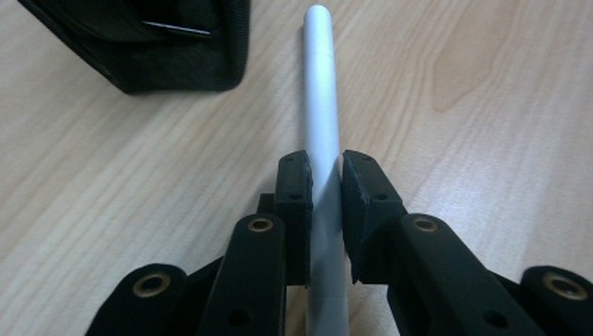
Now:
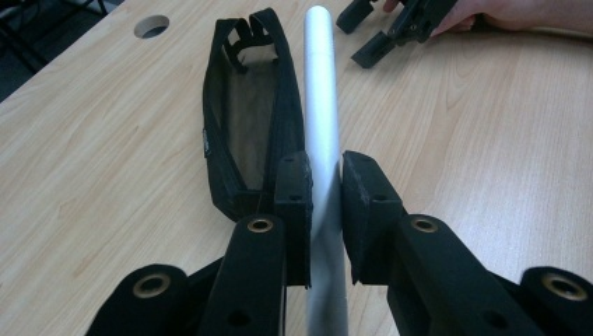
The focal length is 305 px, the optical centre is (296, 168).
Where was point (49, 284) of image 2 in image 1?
out of view
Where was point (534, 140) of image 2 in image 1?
out of view
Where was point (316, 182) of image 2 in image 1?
moved
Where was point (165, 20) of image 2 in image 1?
out of view
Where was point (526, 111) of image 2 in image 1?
out of view
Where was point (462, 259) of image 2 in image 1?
on the gripper
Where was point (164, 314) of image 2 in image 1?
on the gripper
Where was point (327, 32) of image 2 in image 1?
moved
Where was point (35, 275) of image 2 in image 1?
out of view
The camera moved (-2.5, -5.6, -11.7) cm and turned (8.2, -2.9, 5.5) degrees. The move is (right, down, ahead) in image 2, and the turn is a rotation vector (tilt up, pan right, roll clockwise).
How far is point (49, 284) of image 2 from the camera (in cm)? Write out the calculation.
In image 1: out of view, so can't triangulate
Depth by eye: about 24.7 cm
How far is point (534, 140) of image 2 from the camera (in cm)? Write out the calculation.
In image 1: out of view, so can't triangulate
Depth by eye: about 26.7 cm
